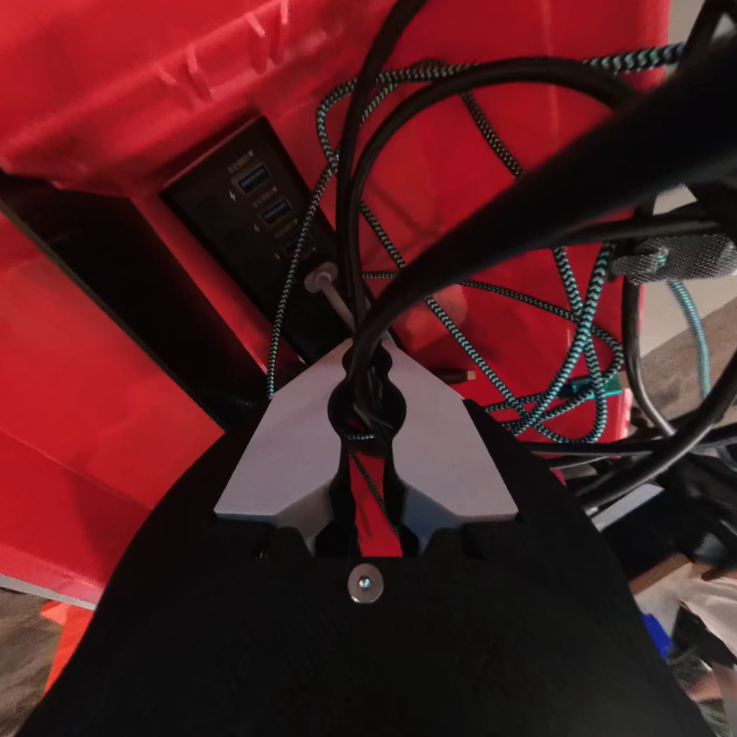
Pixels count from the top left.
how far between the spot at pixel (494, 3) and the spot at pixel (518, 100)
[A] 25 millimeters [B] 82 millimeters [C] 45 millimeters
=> [A] 25 millimeters
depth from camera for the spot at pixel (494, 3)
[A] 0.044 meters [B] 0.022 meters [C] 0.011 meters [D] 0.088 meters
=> [D] 0.088 meters
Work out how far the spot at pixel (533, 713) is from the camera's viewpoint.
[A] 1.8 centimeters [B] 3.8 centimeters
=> [B] 3.8 centimeters
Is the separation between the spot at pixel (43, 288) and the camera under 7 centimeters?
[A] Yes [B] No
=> [B] No
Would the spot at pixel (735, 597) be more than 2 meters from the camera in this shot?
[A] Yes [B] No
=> [B] No
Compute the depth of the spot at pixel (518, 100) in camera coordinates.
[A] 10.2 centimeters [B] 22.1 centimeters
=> [A] 10.2 centimeters
